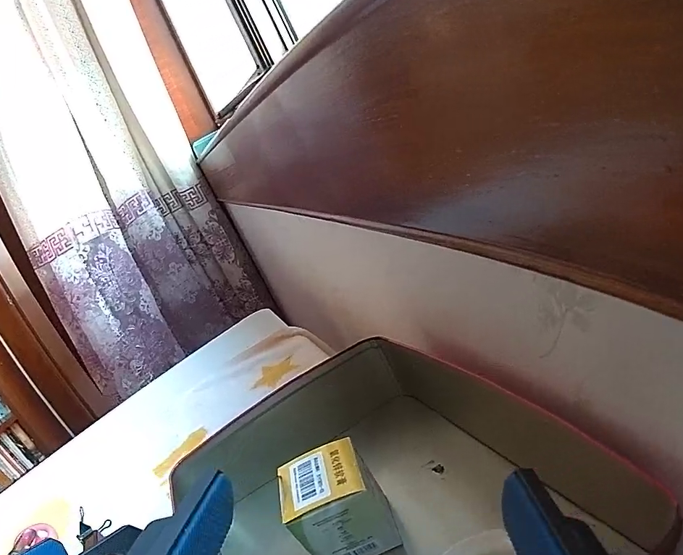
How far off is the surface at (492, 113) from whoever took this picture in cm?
12.2 cm
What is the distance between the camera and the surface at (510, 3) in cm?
9.1 cm
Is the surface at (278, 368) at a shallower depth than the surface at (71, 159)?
yes
